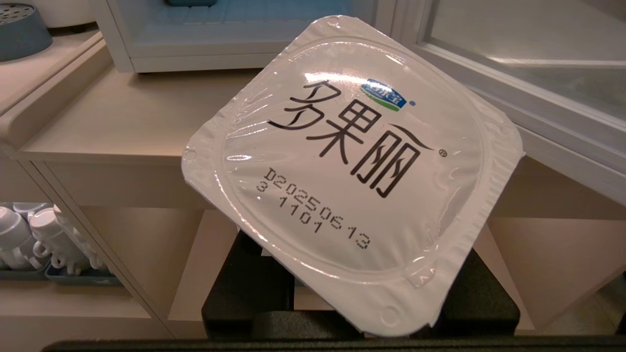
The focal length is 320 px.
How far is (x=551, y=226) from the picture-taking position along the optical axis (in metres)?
0.66

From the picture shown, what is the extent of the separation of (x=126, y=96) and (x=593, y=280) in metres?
0.81

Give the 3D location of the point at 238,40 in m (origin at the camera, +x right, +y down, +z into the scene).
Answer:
(-0.103, -0.185, 0.436)

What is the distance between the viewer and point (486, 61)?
0.34 meters

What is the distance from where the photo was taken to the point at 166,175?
0.37 meters

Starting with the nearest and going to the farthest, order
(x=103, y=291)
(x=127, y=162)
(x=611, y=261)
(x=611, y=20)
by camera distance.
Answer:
(x=611, y=20) < (x=127, y=162) < (x=611, y=261) < (x=103, y=291)

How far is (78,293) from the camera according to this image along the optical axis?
0.75 meters

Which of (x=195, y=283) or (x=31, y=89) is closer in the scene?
(x=31, y=89)

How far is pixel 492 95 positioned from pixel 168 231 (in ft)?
2.16

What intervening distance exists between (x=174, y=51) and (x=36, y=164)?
0.21 metres

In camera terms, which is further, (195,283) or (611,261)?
(195,283)

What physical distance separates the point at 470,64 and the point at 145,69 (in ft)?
1.36

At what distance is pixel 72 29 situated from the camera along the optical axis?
58.0 centimetres

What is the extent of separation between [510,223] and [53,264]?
1083mm

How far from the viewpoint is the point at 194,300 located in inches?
29.35

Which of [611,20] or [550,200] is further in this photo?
[550,200]

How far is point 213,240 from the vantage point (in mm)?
853

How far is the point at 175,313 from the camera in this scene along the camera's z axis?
0.72m

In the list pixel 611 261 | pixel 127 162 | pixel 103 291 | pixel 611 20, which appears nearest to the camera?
pixel 611 20

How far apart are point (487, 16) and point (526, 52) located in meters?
0.05

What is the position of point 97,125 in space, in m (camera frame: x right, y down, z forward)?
(-0.259, -0.062, 0.381)

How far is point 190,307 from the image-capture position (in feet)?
2.40

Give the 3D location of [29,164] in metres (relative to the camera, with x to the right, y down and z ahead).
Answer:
(-0.332, -0.015, 0.372)
